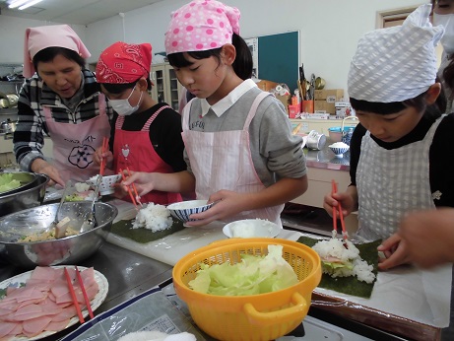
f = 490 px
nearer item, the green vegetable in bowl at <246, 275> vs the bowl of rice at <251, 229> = green vegetable in bowl
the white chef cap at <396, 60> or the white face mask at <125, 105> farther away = white face mask
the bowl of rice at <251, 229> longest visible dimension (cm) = 13.9
